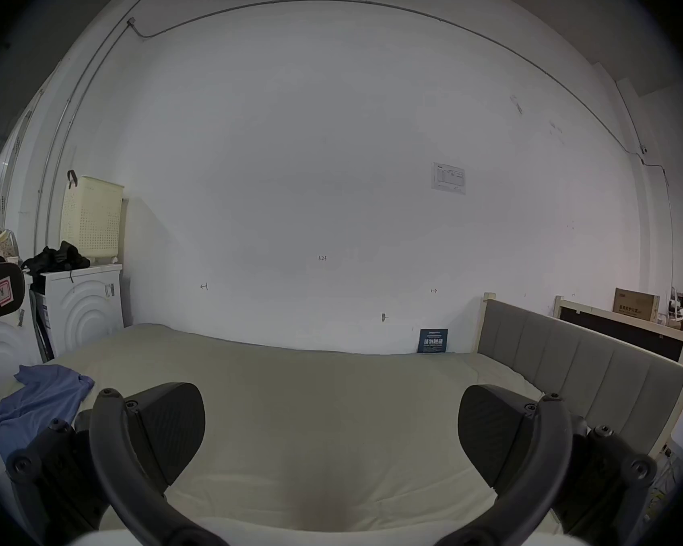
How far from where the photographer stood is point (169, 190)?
1.045 metres

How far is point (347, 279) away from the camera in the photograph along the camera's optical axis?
113.1 cm

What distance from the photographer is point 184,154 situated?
1033 mm

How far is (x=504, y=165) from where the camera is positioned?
111.2cm

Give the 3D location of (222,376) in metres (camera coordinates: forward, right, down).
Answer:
(0.717, -0.439, 0.384)

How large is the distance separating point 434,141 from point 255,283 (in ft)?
4.090

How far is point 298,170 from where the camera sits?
1.078m

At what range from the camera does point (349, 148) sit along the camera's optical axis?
1.079m

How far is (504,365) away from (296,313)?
3.454 feet

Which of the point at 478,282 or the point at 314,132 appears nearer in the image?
the point at 314,132

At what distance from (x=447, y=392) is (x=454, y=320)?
0.544 m

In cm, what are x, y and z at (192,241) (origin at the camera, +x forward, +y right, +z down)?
(107.6, -81.3, -17.3)

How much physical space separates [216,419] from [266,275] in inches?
29.02

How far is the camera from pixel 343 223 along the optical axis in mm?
1109

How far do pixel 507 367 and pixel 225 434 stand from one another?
1.114 m

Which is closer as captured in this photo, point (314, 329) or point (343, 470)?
point (343, 470)

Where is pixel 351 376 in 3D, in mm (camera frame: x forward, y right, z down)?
(853, 42, 414)

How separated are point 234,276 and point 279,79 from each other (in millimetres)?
1208

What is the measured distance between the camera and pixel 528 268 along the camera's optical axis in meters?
1.176

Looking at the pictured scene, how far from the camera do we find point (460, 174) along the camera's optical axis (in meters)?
1.113

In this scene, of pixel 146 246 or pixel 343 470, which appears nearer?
pixel 343 470
